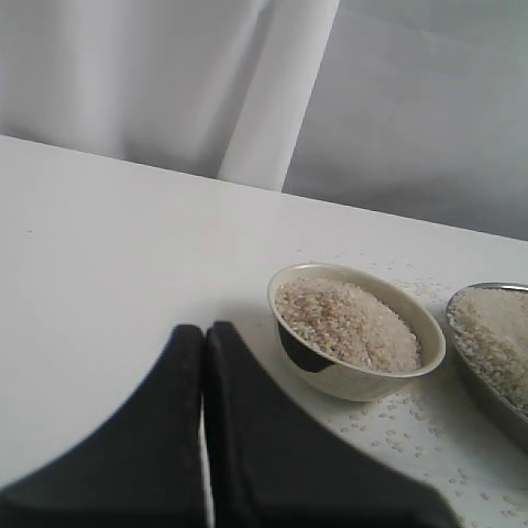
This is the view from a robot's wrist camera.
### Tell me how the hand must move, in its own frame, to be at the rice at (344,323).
105 mm to the right, 125 mm down and 249 mm forward

